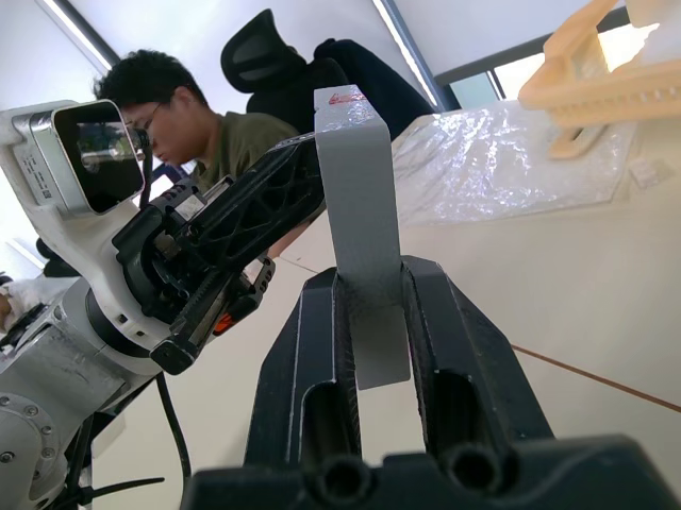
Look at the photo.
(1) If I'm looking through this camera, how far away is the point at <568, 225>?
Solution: 37.2 centimetres
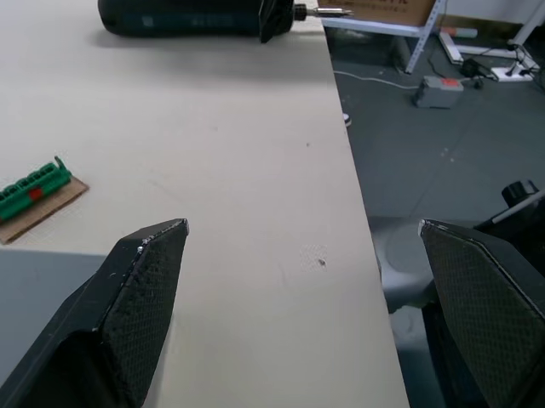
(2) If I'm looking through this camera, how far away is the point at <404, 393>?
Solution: 16.0 centimetres
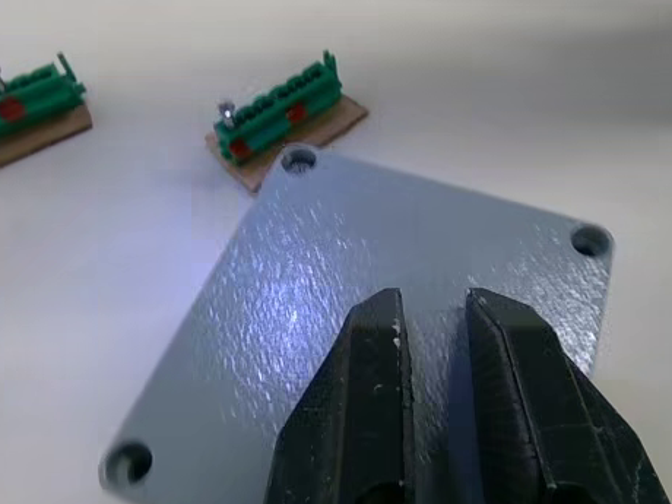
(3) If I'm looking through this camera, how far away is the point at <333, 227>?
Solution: 11.8 centimetres
